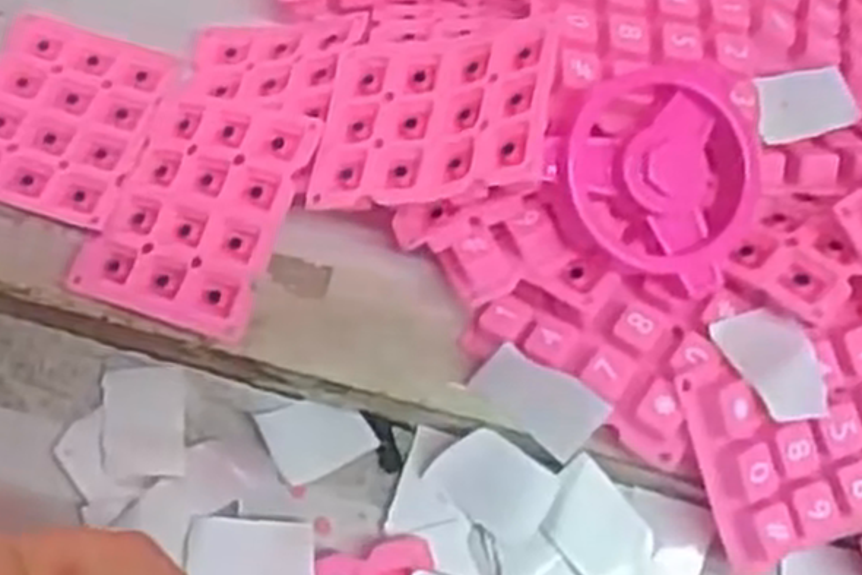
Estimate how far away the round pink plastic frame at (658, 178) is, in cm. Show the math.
Opposite edges: (685, 64), (685, 290)
Real size ≈ 5.4 cm
Size in pixels = 290 - 64 = 226 px
Focal length ≈ 1150 px
Depth = focal length · real size / size in pixels = 1150 · 5.4 / 226 = 27.5 cm
